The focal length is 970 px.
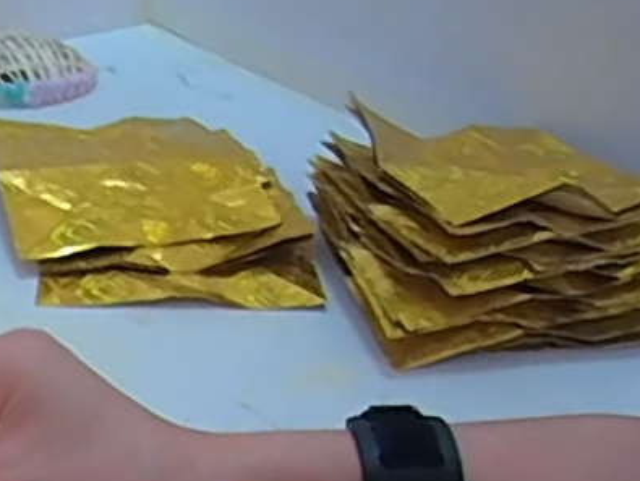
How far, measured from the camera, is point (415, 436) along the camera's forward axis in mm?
347

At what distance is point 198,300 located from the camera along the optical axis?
19.72 inches

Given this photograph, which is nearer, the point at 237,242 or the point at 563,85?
the point at 237,242

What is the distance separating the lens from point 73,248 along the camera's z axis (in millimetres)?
507

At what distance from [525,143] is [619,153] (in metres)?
0.292

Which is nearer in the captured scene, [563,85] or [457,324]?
[457,324]

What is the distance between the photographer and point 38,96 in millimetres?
699

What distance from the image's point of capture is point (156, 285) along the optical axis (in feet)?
1.636

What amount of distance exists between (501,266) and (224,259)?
148 millimetres

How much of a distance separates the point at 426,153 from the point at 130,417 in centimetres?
31.7

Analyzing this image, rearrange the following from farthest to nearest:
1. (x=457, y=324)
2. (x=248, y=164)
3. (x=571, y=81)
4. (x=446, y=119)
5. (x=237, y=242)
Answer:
(x=446, y=119) > (x=571, y=81) > (x=248, y=164) > (x=237, y=242) > (x=457, y=324)

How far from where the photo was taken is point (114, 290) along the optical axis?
49.6cm

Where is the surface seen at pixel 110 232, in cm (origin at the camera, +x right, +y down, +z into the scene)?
(-11.3, -0.4, 52.2)

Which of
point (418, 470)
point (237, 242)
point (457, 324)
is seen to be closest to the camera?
point (418, 470)

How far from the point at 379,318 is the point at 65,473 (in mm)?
200

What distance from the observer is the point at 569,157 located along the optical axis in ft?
1.937

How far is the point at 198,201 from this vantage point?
1.846 feet

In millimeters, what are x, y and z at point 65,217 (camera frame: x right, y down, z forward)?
(-140, -12, 528)

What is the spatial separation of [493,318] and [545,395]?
0.167 ft

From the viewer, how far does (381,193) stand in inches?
20.72

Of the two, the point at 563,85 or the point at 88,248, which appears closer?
the point at 88,248

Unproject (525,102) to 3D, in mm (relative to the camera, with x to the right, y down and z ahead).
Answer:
(183, -123, 871)

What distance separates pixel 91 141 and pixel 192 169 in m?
0.068
